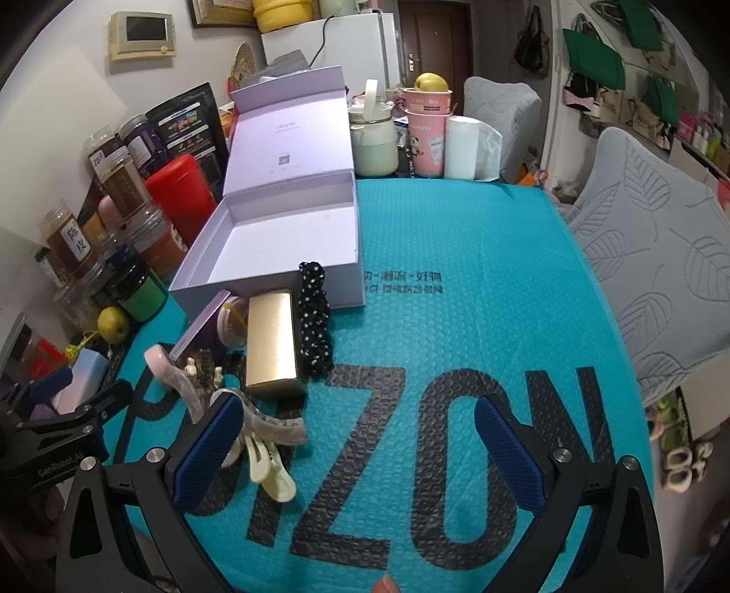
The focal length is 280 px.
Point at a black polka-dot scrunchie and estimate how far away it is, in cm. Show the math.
Pixel: (314, 314)
Opposite edges: (309, 262), (319, 379)
Size in pixels = sqrt((319 - 309)^2 + (379 - 262)^2) = 117 px
Actual size: about 10.5 cm
Distance from the camera = focal length * actual size / size in pixels = 280 * 10.5 / 117 = 25.1 cm
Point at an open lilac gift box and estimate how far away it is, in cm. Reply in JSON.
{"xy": [278, 241], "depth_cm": 39.1}
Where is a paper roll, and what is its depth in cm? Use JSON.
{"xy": [463, 148], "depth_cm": 41.3}
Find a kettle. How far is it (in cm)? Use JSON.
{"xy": [374, 136], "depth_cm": 43.1}
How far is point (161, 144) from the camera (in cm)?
33.5
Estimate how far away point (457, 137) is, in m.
0.400
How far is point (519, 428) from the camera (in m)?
0.079
